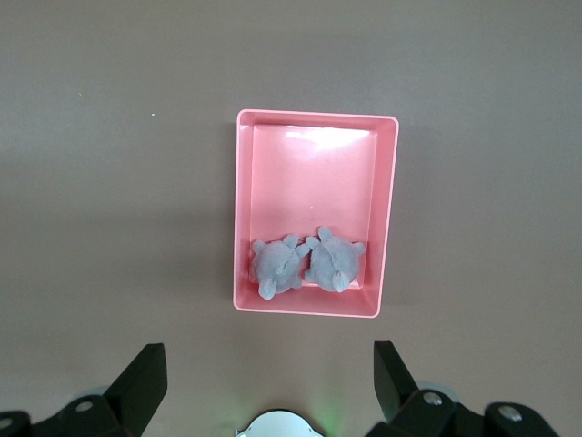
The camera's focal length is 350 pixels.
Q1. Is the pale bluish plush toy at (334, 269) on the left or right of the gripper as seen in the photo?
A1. right

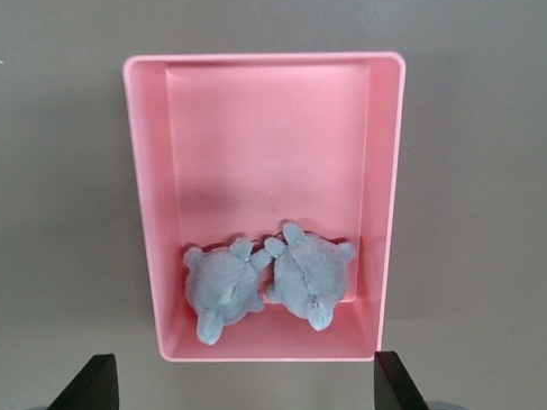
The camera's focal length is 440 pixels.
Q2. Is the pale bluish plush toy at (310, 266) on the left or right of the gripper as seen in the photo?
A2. right

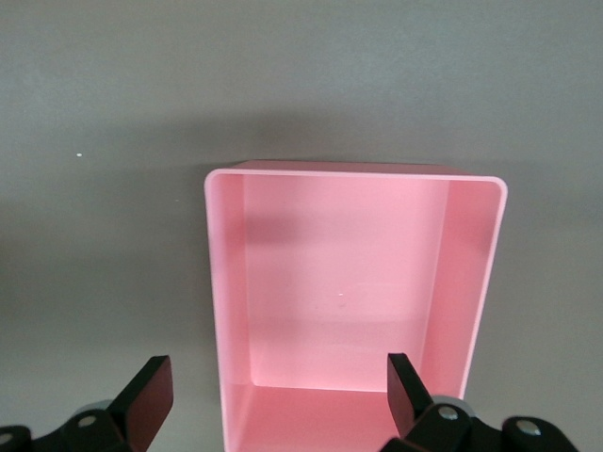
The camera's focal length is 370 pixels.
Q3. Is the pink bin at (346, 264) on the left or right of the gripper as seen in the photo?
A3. right

